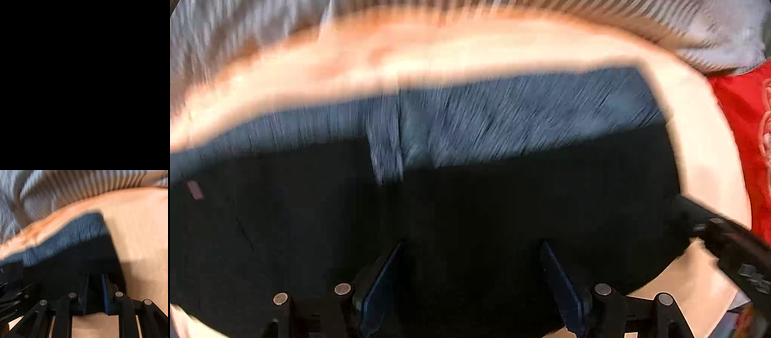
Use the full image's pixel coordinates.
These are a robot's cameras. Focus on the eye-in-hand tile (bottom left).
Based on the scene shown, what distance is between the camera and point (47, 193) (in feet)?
0.658

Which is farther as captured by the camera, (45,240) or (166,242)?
(45,240)

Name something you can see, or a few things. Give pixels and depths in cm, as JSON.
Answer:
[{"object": "pants", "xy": [66, 270], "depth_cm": 17.9}, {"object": "waistband", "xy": [69, 237], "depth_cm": 19.5}]

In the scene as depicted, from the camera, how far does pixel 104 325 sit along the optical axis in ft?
0.399

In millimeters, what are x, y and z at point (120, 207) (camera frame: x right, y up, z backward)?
(77, 100, -178)

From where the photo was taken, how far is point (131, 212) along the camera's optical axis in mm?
164

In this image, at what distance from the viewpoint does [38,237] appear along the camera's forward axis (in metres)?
0.269

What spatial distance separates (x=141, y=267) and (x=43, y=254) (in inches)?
8.43

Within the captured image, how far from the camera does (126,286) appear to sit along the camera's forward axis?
0.131 m

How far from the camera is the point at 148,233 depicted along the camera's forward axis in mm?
138

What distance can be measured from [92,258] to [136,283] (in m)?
0.085

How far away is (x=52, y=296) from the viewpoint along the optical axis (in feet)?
0.578

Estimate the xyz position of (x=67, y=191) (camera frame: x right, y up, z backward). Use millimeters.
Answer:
(-47, 158, -204)

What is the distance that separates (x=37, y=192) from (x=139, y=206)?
25.2cm

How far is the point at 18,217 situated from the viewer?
10.11 inches

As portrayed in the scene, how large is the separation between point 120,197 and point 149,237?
120 mm

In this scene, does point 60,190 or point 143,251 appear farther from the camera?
point 60,190

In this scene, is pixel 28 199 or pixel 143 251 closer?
pixel 143 251
